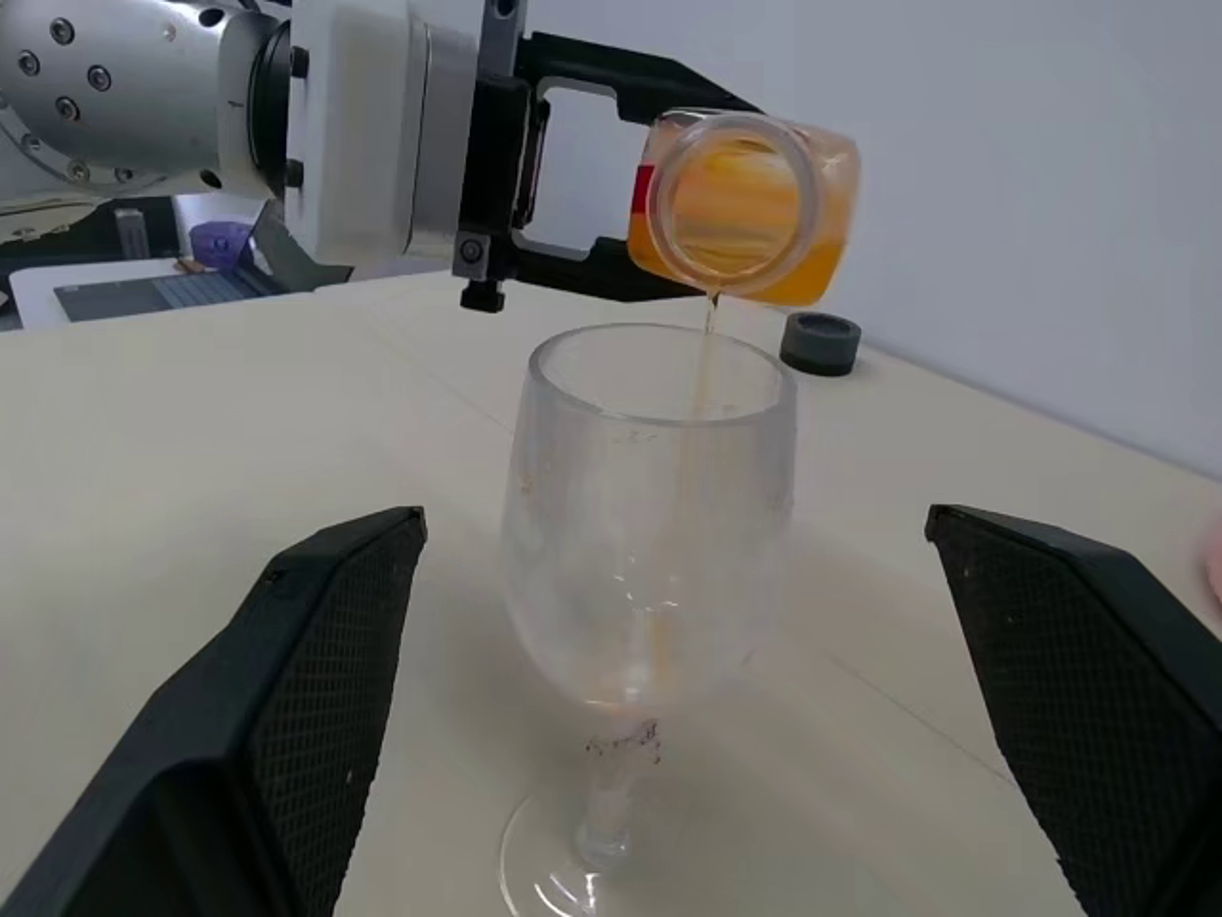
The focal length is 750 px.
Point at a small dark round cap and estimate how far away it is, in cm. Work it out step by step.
Pixel: (818, 342)
Edge pixels: (781, 337), (856, 351)
Size in pixels = √((856 − 781)² + (351 − 337)²) = 76 px
Physical size ≈ 6.2 cm
Distance = focal length × physical size / size in pixels = 750 × 6.2 / 76 = 61.2 cm
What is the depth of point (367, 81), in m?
0.152
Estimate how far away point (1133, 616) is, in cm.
6.7
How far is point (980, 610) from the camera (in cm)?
9.0
